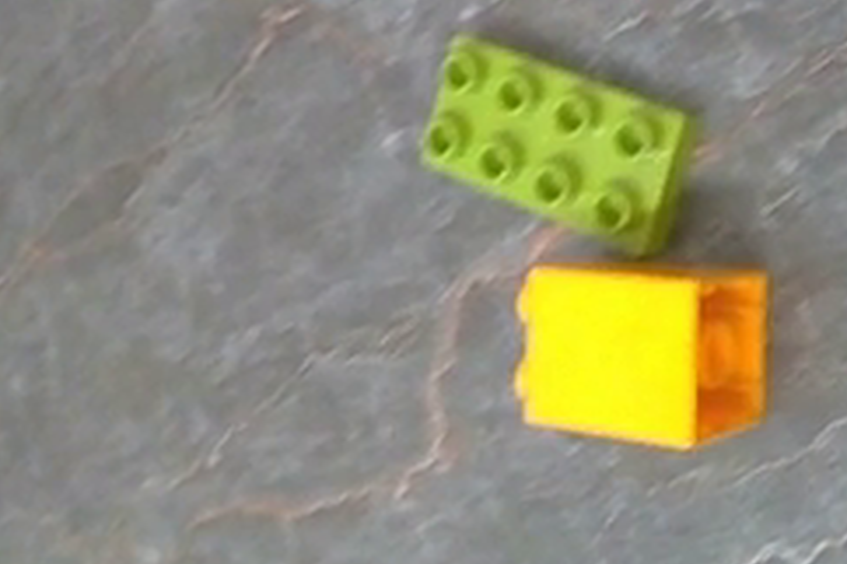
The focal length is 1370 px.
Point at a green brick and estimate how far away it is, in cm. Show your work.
Pixel: (537, 134)
Edges: (533, 213), (581, 77)
Size in pixels = √((581 − 533)² + (213 − 77)²) = 144 px
Actual size ≈ 3.1 cm
Distance = focal length × actual size ÷ size in pixels = 1370 × 3.1 ÷ 144 = 29.5 cm
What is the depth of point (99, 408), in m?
0.41
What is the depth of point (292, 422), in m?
0.36
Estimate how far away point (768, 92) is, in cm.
28.4
